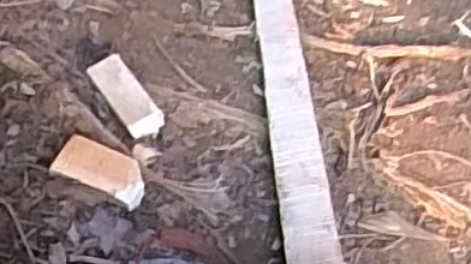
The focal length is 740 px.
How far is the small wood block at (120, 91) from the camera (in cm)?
76.8
